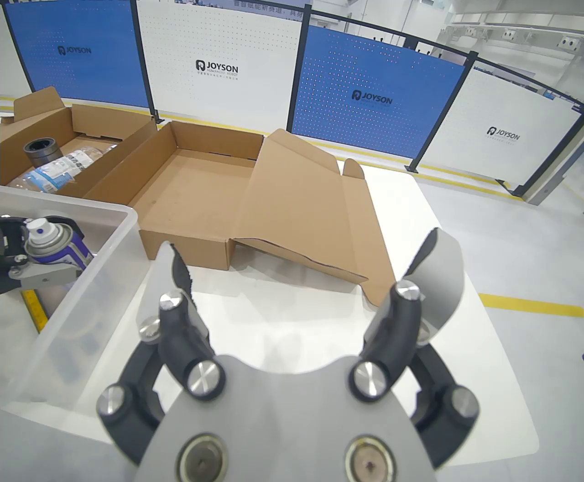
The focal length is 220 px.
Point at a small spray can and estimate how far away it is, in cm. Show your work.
Position in the image: (59, 236)
Endpoints: (56, 263), (62, 223)
Size in pixels = sqrt((62 - 56)^2 + (263 - 223)^2) = 40 px
Physical size ≈ 3.9 cm
Depth = focal length * physical size / size in pixels = 220 * 3.9 / 40 = 21.4 cm
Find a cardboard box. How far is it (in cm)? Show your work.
Position in the image: (197, 190)
Endpoints: (110, 172), (379, 227)
Size in pixels = sqrt((379 - 110)^2 + (227 - 172)^2) = 275 px
Physical size ≈ 48.5 cm
Depth = focal length * physical size / size in pixels = 220 * 48.5 / 275 = 38.8 cm
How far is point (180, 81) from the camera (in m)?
2.13
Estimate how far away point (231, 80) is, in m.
2.10
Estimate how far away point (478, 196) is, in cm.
231.6
